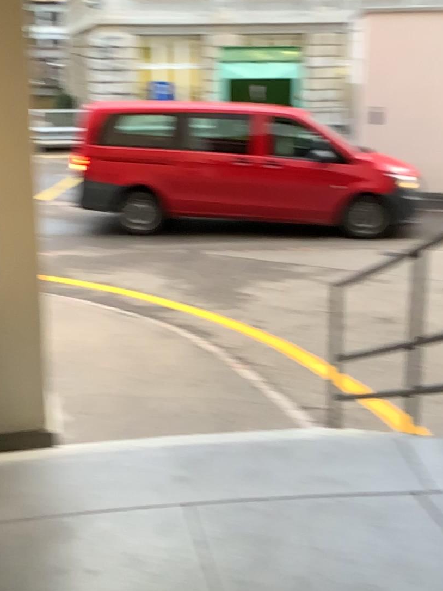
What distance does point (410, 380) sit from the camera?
4.15m

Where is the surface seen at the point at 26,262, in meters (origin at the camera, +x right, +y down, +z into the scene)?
(-1.10, -0.19, 4.87)

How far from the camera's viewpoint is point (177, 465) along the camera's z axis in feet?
10.2

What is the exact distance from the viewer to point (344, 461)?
3138 mm

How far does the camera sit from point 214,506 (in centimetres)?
282

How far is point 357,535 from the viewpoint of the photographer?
8.71 ft

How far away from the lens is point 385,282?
15.0 ft

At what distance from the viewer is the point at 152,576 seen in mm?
2461

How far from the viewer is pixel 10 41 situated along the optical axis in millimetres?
4475

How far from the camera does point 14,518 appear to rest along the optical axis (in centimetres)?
276
